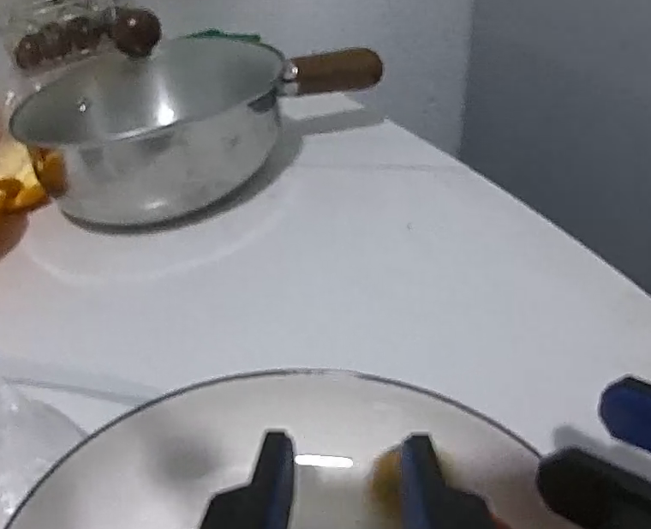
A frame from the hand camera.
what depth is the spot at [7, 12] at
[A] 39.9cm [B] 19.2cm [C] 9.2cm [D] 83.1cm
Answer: [A] 39.9cm
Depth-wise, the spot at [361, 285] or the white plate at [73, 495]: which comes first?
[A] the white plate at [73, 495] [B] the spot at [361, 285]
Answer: [A] the white plate at [73, 495]
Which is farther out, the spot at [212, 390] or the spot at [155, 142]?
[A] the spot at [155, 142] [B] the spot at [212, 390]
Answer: [A] the spot at [155, 142]
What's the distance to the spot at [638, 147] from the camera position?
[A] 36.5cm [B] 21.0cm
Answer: [A] 36.5cm
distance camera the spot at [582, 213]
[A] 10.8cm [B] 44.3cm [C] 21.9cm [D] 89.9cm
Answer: [B] 44.3cm
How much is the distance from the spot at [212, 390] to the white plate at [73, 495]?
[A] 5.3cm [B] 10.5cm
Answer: [A] 5.3cm
